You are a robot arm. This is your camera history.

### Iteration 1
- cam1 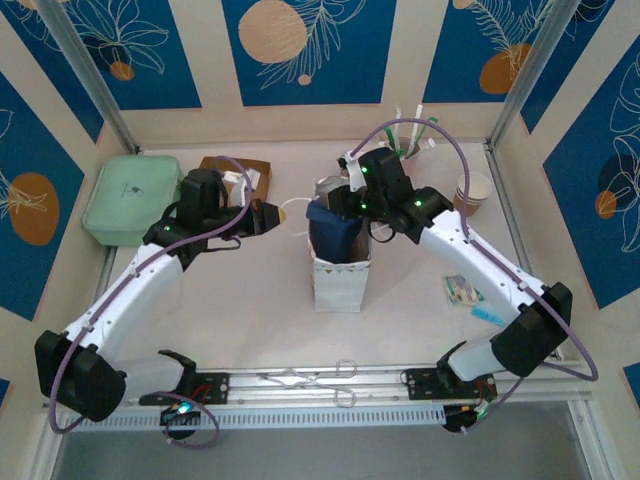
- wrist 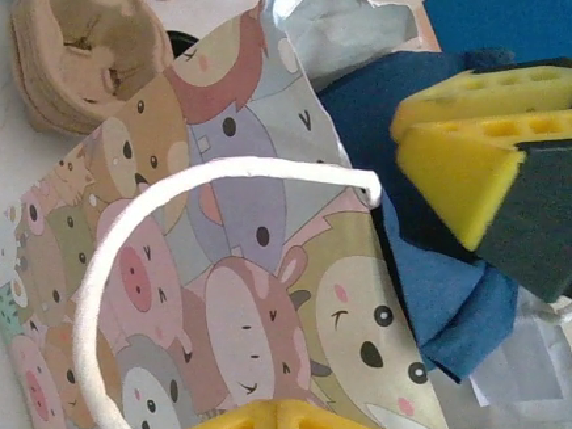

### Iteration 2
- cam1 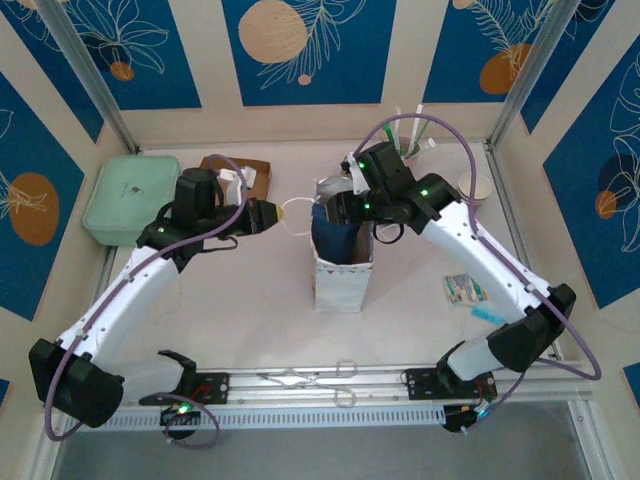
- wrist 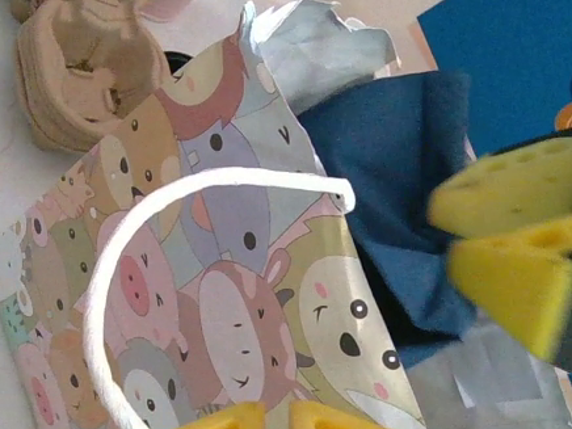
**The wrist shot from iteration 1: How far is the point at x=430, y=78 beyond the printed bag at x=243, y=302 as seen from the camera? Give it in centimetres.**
5.6

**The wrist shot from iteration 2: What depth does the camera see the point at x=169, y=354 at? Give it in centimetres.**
20.5

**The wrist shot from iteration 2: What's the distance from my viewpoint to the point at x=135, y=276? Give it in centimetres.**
20.9

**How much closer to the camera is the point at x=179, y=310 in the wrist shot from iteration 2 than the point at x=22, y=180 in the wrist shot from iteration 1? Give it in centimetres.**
14.8

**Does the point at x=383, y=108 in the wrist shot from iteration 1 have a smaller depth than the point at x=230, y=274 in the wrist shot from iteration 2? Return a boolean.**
False

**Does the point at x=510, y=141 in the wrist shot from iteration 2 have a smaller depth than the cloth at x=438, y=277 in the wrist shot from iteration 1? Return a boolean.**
False

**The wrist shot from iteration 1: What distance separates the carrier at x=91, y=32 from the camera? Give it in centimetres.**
36.9

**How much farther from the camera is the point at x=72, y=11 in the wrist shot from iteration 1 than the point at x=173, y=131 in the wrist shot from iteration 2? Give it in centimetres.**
16.1

